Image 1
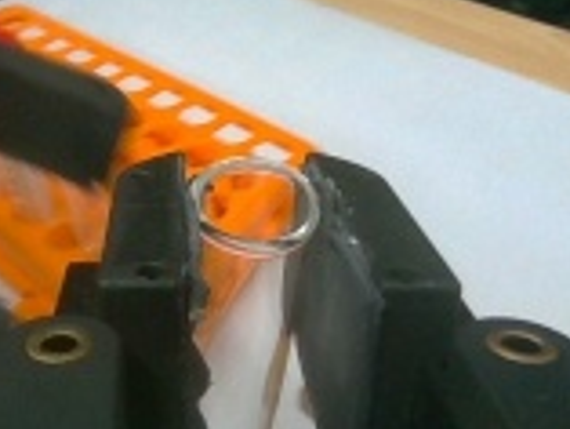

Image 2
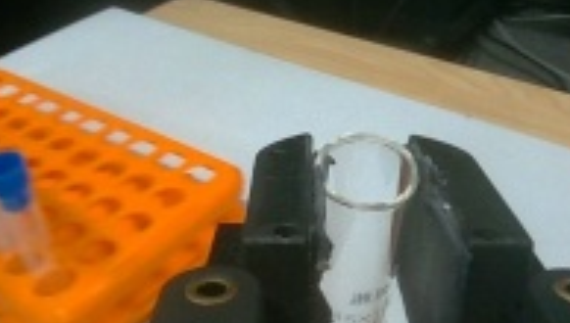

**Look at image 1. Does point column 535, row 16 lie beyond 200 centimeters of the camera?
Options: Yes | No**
No

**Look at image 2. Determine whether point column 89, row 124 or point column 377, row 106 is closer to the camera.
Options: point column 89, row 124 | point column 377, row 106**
point column 89, row 124

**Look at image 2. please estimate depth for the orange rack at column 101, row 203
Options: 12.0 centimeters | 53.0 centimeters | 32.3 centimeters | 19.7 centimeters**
32.3 centimeters

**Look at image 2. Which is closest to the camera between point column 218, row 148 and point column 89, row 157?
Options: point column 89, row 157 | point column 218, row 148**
point column 89, row 157

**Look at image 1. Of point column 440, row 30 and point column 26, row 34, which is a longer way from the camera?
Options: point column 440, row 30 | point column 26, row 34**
point column 440, row 30

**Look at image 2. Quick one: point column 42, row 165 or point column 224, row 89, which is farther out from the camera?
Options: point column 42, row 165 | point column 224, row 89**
point column 224, row 89

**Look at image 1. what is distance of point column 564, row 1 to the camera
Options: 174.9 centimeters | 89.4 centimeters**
174.9 centimeters

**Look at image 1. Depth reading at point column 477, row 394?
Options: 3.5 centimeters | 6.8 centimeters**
6.8 centimeters

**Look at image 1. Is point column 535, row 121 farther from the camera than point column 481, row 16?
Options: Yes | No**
No

